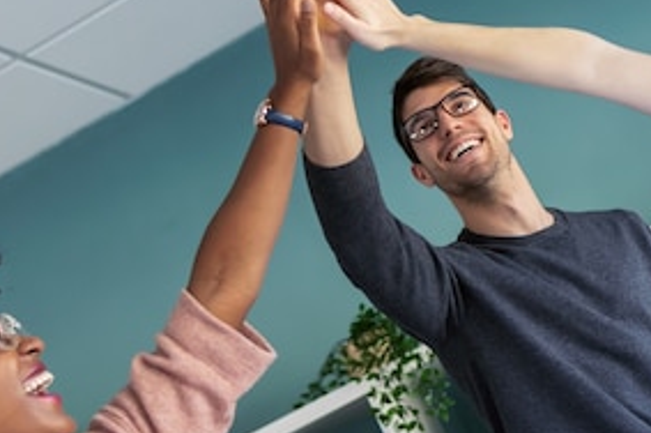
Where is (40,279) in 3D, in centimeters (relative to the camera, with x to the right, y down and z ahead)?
(-89, 20, 398)

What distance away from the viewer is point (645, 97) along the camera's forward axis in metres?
1.42

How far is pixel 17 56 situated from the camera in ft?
11.1

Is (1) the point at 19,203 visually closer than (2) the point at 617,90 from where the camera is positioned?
No

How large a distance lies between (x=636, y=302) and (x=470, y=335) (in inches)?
11.2

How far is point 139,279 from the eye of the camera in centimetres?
385

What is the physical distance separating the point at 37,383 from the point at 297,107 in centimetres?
50

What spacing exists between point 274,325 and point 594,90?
228 cm

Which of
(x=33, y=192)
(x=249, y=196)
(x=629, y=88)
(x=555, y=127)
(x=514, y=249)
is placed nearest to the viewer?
(x=629, y=88)

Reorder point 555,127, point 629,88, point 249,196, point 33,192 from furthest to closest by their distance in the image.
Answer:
point 33,192 > point 555,127 > point 249,196 > point 629,88

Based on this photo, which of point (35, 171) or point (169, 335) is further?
point (35, 171)

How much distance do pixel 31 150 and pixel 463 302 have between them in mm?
2309

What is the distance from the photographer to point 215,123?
3.79m

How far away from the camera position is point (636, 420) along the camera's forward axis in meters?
1.82

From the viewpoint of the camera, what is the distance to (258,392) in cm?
362

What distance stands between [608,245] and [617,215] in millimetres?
117

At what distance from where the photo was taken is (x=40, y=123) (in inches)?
150

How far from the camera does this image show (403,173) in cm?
351

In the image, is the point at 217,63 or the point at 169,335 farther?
the point at 217,63

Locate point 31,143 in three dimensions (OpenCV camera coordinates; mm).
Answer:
(-908, -227, 3909)

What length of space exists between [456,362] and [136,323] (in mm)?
1985

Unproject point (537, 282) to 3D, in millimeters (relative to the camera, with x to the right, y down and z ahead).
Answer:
(348, 108, 1969)

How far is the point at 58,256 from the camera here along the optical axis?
3959 mm
